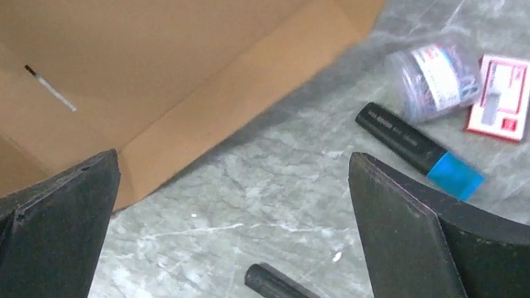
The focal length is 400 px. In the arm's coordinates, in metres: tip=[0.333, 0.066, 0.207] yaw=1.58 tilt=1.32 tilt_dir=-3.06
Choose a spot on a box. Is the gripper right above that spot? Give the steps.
Box: pixel (111, 19)
Going straight down, the gripper lands at: (315, 235)
Gap right in the picture ≈ -0.148 m
Gap up in the picture ≈ 0.170 m
Picture right, in the arm's axes = (cos(yaw), sin(yaw)) = (cos(1.58), sin(1.58)) = (-0.009, 1.000)
Picture up, in the arm's axes = (-sin(yaw), cos(yaw)) = (-1.000, -0.009)
Move = gap right * picture right + gap up * picture up = -0.148 * (-0.009, 1.000) + 0.170 * (-1.000, -0.009) = (-0.169, -0.150) m
Target = tip + move = (0.333, 0.066) + (-0.169, -0.150) = (0.164, -0.084) m
Length of the move = sqrt((-0.169)^2 + (-0.150)^2) = 0.226 m
Lined up (within 0.02 m)? 0.226 >= 0.02, so no
